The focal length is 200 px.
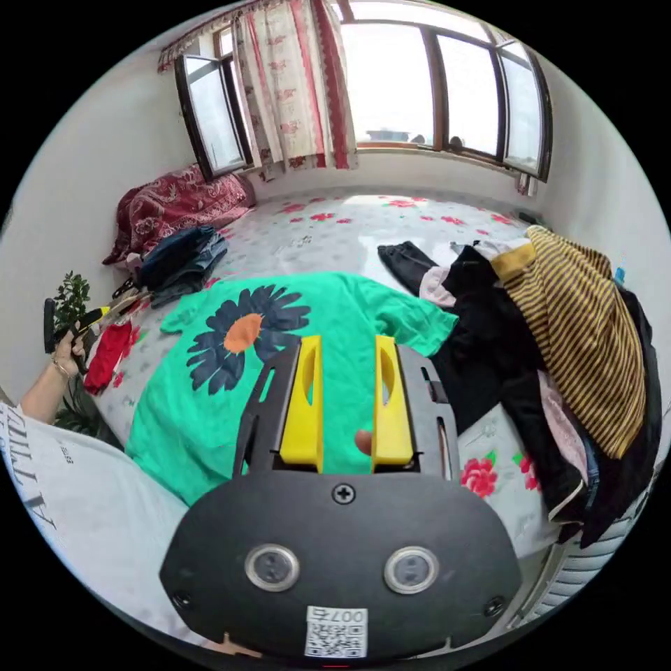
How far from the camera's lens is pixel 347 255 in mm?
772

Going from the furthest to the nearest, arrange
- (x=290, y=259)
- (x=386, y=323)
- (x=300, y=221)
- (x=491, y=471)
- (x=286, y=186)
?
(x=286, y=186)
(x=300, y=221)
(x=290, y=259)
(x=386, y=323)
(x=491, y=471)

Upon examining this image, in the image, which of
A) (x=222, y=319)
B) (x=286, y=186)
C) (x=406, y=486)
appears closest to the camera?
(x=406, y=486)

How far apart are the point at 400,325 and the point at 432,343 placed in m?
0.087

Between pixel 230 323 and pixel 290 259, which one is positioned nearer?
pixel 230 323

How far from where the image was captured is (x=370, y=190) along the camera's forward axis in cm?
142.7

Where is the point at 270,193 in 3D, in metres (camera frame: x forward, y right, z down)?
(1.640, -0.707, -1.575)

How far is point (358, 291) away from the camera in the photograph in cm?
54.3

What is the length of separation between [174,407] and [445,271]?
925 millimetres

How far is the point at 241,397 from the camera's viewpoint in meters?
0.415

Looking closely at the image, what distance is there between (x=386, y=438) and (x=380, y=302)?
47.4 centimetres

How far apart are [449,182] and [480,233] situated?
34.56 inches

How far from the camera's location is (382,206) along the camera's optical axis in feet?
3.825

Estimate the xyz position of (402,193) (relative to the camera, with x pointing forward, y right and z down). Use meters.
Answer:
(1.356, 0.556, -1.290)

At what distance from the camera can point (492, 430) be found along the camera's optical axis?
1.021ft

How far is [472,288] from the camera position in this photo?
475mm

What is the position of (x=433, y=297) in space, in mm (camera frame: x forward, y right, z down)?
(515, 271, -133)

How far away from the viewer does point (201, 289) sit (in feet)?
2.557

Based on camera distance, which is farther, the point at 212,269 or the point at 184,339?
the point at 212,269

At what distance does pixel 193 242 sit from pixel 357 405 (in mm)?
960

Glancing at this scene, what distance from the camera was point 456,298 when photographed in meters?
0.507

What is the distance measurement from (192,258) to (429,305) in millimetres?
984

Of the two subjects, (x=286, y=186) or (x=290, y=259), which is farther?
(x=286, y=186)
